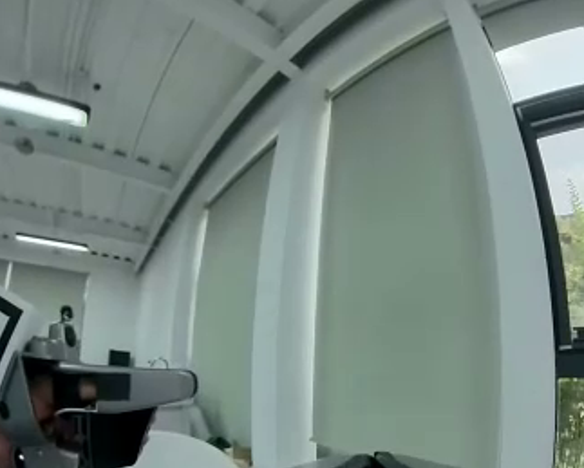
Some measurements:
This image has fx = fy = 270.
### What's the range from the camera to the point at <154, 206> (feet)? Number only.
13.2

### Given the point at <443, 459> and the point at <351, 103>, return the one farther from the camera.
point at <351, 103>

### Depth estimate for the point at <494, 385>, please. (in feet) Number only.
1.7

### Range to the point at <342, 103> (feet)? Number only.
5.3

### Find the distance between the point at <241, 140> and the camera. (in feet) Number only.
7.8

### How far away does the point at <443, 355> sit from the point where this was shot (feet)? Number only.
2.2

